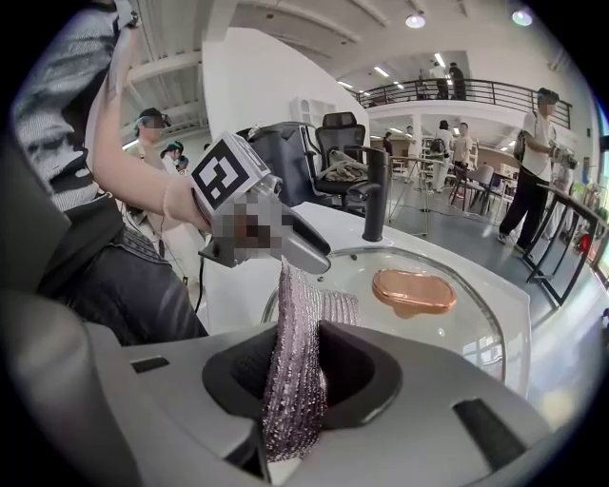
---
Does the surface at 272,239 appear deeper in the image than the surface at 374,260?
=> Nope.
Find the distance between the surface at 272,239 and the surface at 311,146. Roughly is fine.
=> I get 61 inches.
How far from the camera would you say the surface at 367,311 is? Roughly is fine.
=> It's 7 inches away.
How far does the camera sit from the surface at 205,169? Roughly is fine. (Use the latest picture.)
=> Somewhere near 4 inches.
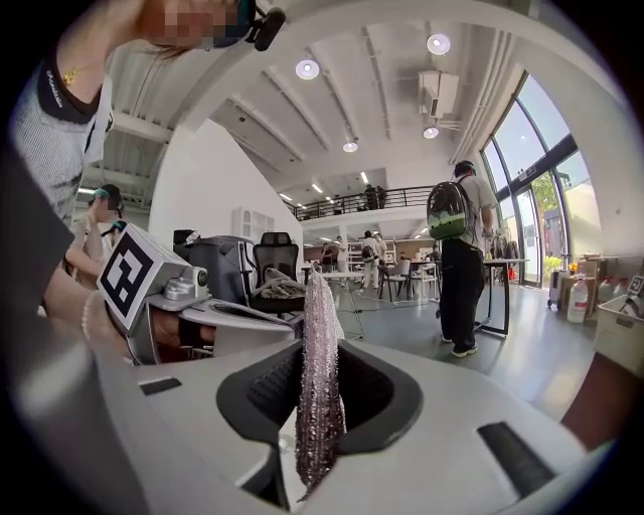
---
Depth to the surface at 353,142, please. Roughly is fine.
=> 171 inches.
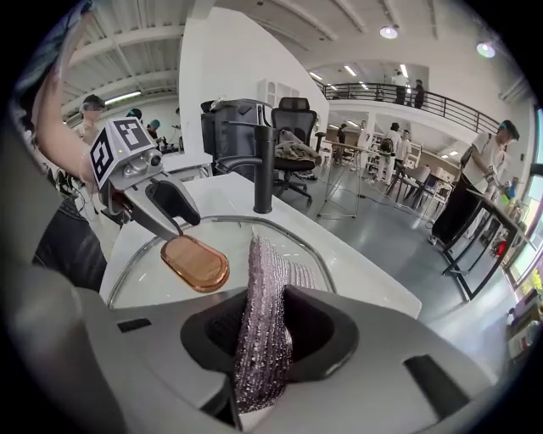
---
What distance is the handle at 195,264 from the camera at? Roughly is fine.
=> Approximately 3 inches.
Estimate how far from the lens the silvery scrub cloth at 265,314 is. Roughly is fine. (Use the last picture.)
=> It's 3 inches away.
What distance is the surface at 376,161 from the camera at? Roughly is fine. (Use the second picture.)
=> Its depth is about 208 inches.
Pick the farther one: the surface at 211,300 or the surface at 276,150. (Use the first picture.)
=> The surface at 276,150 is further away.
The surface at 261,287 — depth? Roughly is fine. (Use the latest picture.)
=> The depth is 3 inches.
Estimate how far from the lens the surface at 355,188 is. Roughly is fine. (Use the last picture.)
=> I'd estimate 80 inches.
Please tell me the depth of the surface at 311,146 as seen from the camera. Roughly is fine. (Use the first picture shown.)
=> 51 inches, roughly.
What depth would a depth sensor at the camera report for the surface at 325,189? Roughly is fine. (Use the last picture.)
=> Estimated at 71 inches.
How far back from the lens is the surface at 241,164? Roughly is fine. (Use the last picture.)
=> Somewhere near 8 inches.
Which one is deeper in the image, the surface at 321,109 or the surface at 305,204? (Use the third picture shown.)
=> The surface at 321,109 is deeper.
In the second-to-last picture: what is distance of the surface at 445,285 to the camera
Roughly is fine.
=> Somewhere near 40 inches.
